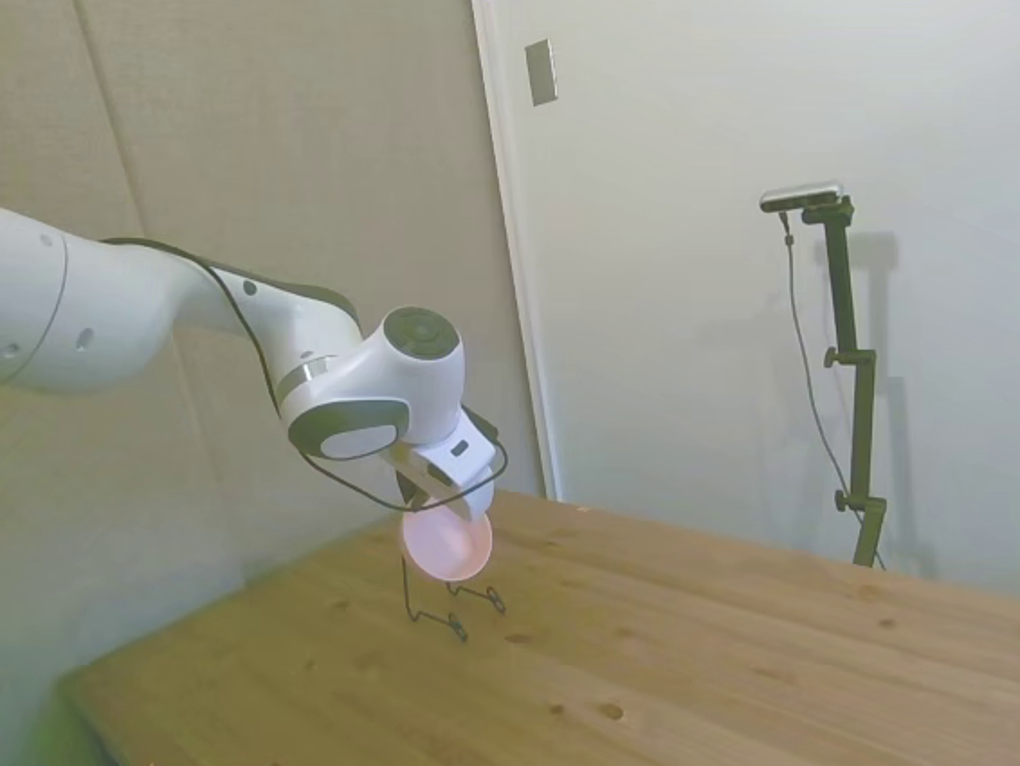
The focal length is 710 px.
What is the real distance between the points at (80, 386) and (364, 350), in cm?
22.3
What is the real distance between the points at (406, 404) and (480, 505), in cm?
18.2
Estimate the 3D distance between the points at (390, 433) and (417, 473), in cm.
15.6
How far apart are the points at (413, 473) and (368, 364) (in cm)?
21.8
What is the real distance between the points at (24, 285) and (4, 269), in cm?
1.3
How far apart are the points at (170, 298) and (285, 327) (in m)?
0.156
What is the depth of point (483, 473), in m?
0.785
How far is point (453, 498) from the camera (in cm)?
80.4
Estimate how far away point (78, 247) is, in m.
0.457
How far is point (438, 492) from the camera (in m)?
0.817
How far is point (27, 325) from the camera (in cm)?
42.7
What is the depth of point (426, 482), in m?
0.818
